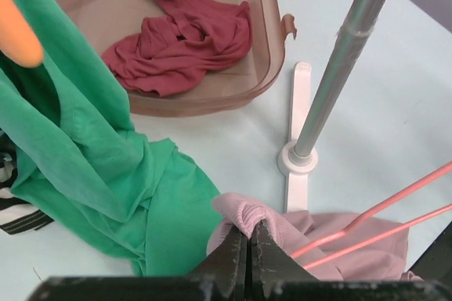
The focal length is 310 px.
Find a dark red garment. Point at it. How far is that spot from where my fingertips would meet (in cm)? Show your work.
Where the fingertips would meet: pixel (249, 224), depth ≈ 14.9 cm
Dark red garment: pixel (202, 36), depth ≈ 49.7 cm
Ahead = object depth − fingertip depth = 49.7 − 14.9 = 34.8 cm
Right of the fingertips ≈ -8.1 cm
Down from the fingertips ≈ -26.5 cm
Straight-line distance = √(ahead² + right² + down²) = √(34.8² + (-8.1)² + (-26.5)²) = 44.5 cm
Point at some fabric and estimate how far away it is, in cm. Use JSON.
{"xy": [133, 196], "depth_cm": 36.4}
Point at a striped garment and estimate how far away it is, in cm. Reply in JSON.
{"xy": [19, 216], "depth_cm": 38.4}
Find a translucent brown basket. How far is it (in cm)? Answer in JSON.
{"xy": [105, 20], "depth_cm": 53.2}
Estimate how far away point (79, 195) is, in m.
0.30
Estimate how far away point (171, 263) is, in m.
0.37
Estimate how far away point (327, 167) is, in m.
0.48
